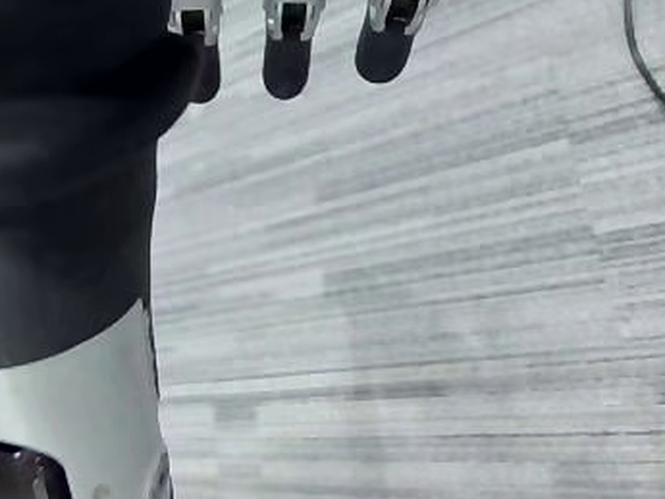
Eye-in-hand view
Prompt: Need depth of point (515, 303) from the camera.
Response: Roughly 61.4 centimeters

Prompt: Need depth of point (133, 120) from the camera.
Response: Roughly 5.5 centimeters

Prompt: Need depth of point (85, 478) from the camera.
Response: Roughly 7.1 centimeters

